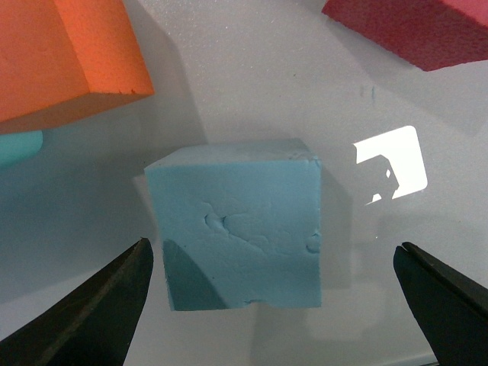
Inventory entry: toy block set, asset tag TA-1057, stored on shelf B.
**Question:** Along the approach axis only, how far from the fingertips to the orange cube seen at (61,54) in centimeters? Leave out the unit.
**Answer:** 3.4

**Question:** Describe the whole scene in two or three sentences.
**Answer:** A dull blue block sits on a pale grey surface between two dark gripper fingers. Part of an orange block is at the top left, with a teal object below it at the left edge, and part of a red block is at the top right. A small irregular white patch lies on the surface to the right of the blue block.

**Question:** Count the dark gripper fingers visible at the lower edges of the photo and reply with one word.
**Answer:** Two

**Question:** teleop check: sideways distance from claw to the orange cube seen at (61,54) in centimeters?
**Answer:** 7.1 left

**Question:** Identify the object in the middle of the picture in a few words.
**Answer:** A dull blue block

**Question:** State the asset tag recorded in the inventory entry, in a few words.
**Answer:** TA-1057

